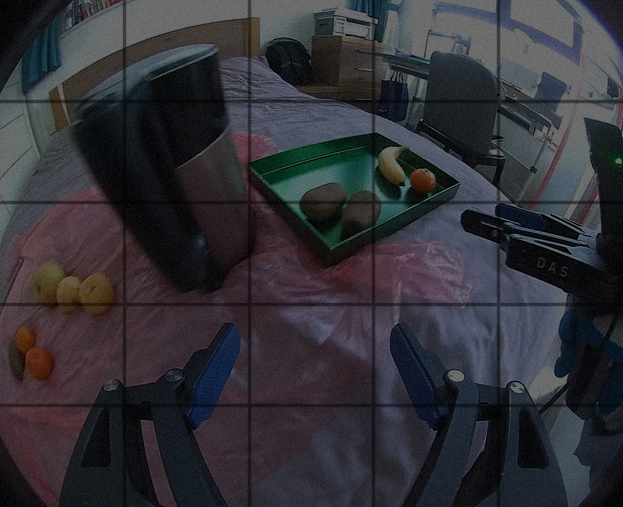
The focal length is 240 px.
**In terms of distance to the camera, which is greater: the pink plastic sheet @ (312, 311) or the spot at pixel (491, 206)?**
The spot at pixel (491, 206)

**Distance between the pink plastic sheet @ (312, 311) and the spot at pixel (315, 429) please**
Approx. 4 inches

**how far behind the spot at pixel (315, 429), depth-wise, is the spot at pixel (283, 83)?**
Approx. 35 inches

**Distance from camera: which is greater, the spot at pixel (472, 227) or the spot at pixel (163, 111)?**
The spot at pixel (472, 227)

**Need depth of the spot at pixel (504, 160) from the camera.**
Approx. 35 inches

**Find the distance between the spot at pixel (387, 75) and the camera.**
Approx. 55 inches

